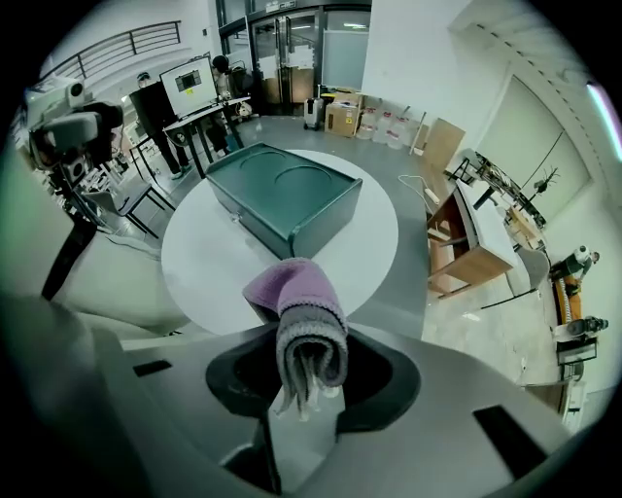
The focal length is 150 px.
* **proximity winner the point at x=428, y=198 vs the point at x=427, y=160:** point at x=428, y=198
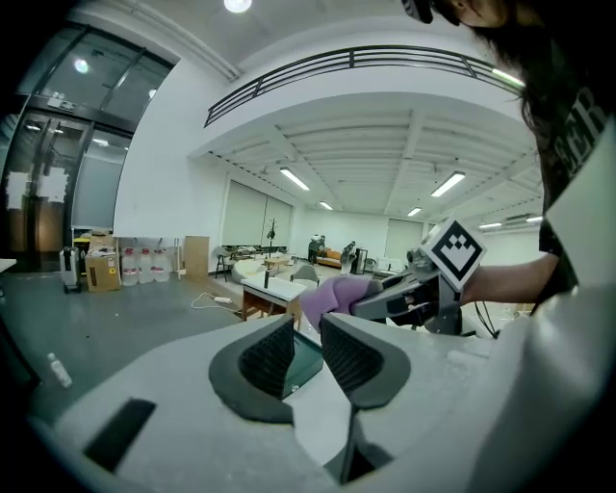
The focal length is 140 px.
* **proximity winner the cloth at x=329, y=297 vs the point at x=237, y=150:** cloth at x=329, y=297
